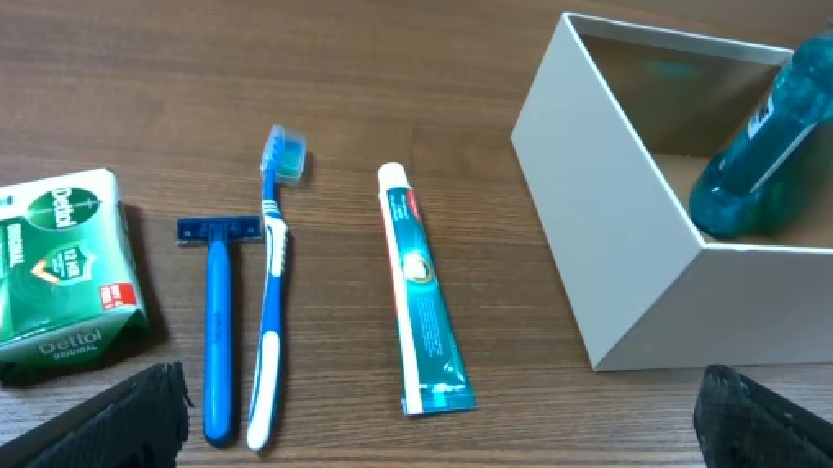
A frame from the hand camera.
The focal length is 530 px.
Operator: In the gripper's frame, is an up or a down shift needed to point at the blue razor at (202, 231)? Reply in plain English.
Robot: In the gripper frame, the vertical direction toward the blue razor at (202, 231) is down.
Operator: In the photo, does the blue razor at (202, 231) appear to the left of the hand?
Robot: Yes.
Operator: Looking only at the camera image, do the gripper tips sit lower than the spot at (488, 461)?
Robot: No.
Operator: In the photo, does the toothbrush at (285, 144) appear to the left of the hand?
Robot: Yes.
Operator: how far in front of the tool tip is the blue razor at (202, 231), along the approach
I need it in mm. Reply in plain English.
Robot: The axial distance from the jaws to the blue razor at (202, 231) is 164 mm.
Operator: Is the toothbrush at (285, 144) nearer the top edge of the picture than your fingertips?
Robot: Yes.
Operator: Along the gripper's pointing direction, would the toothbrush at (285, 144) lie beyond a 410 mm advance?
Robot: No.
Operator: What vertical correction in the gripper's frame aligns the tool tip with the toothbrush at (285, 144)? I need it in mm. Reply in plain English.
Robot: The TCP, moving up or down in the gripper's own frame to center on the toothbrush at (285, 144), needs to go 38 mm down.
